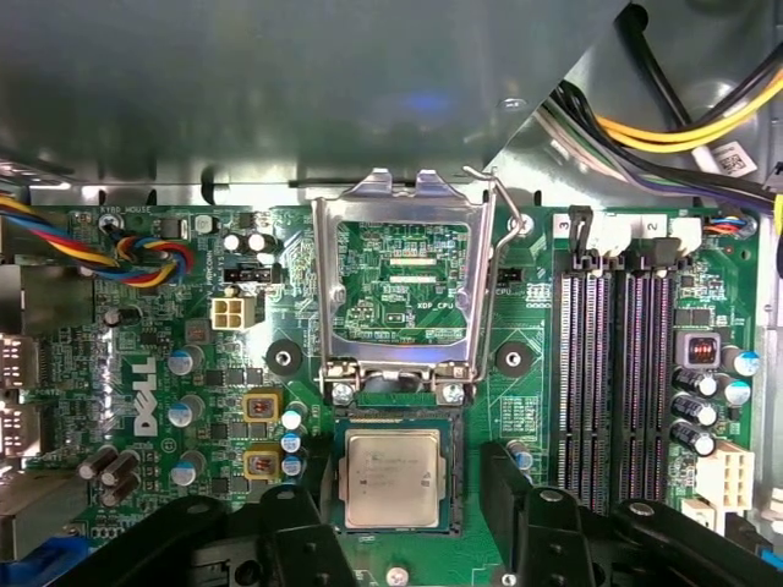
The small square silver-topped cpu at (393, 470) is roughly 33 millimetres across.
distance from the green motherboard at (400, 269) to the small square silver-topped cpu at (393, 470) is roughly 64 millimetres
